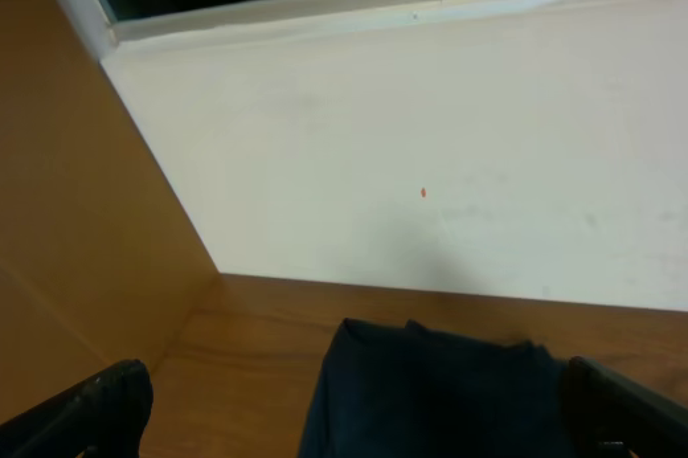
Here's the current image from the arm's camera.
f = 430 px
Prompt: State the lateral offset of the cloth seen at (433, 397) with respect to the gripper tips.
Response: right by 0.078 m

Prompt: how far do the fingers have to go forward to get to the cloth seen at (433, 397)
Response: approx. 0.240 m

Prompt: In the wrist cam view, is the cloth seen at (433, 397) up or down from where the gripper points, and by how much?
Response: down by 0.268 m

